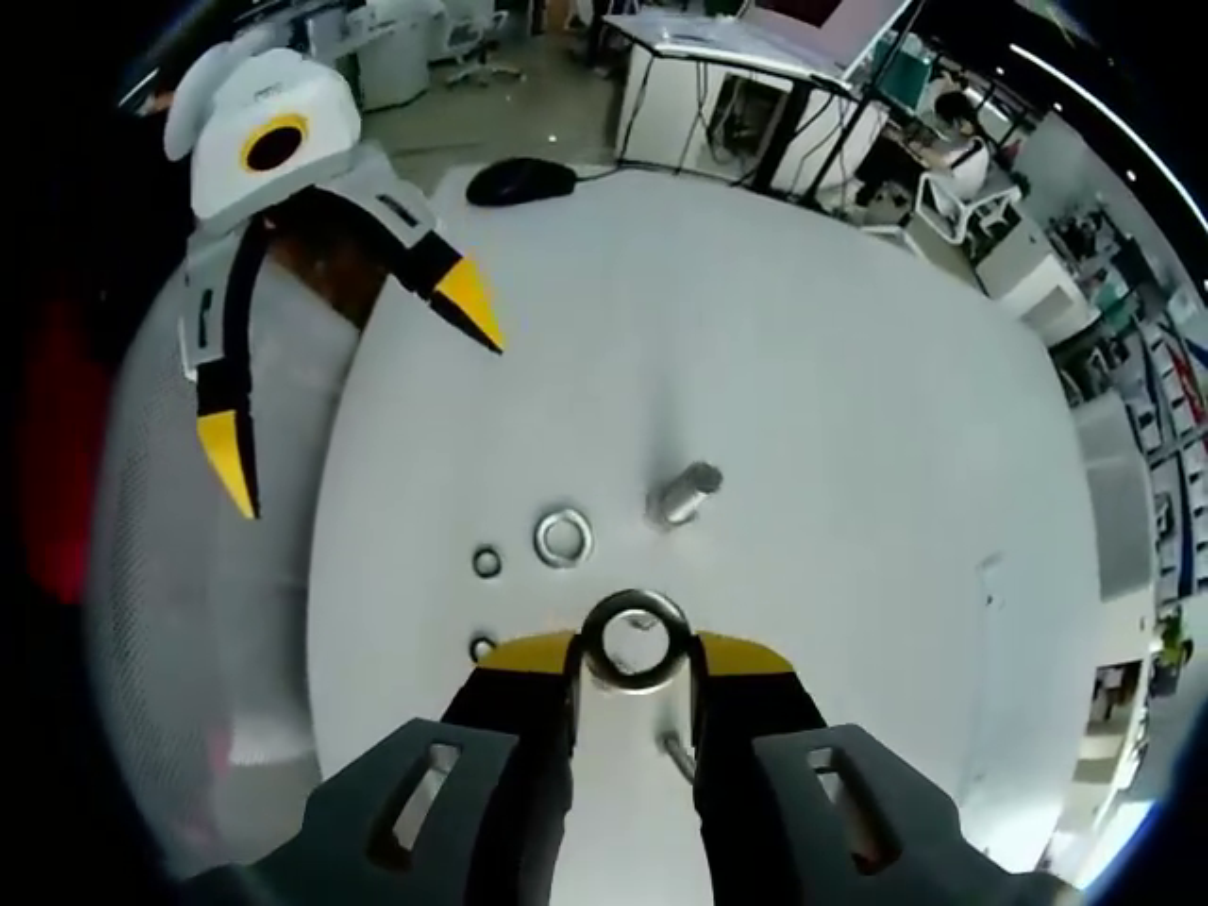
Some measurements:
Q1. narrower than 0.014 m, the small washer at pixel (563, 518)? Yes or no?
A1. no

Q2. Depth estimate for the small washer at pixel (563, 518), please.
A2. 0.234 m

